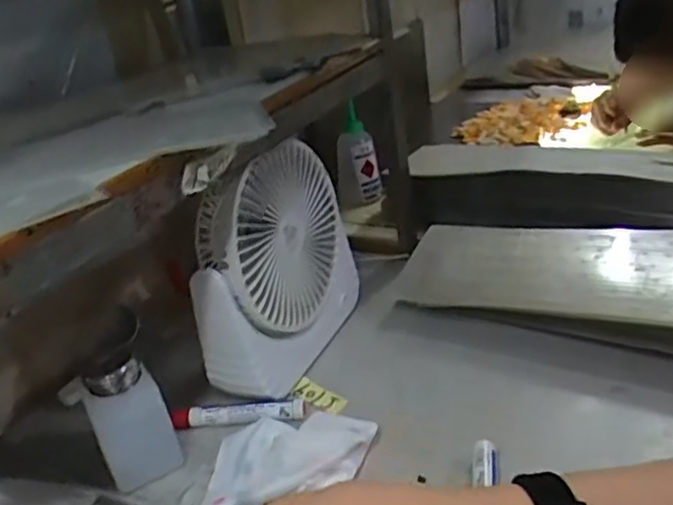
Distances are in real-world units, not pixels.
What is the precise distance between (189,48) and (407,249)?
1.143 feet

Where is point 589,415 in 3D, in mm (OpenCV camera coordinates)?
(199, 128, 527)

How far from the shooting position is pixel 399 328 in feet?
2.155

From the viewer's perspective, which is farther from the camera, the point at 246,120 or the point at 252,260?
the point at 252,260

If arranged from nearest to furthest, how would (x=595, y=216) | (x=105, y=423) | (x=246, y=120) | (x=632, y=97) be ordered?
(x=246, y=120), (x=105, y=423), (x=595, y=216), (x=632, y=97)

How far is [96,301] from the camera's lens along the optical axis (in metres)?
0.756

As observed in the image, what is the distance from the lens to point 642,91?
1.259 metres

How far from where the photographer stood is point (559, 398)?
54.7 cm

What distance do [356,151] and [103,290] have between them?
390mm

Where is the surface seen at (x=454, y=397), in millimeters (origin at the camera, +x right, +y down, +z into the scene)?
(100, 123, 568)

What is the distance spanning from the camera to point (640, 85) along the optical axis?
1.233 meters

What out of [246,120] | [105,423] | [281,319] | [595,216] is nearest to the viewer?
[246,120]

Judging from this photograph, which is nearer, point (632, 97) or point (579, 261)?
point (579, 261)

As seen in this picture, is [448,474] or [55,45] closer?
[448,474]

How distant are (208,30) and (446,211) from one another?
1.150 feet

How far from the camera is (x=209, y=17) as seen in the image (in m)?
0.771

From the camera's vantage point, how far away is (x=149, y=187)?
40.3cm

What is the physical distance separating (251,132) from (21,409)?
1.403 feet

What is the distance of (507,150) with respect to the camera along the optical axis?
906 mm

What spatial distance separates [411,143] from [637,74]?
45.2 cm

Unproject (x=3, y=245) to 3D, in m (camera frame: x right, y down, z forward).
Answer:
(-0.160, -0.003, 0.322)

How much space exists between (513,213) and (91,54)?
0.495 metres

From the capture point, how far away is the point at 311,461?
47.9 centimetres
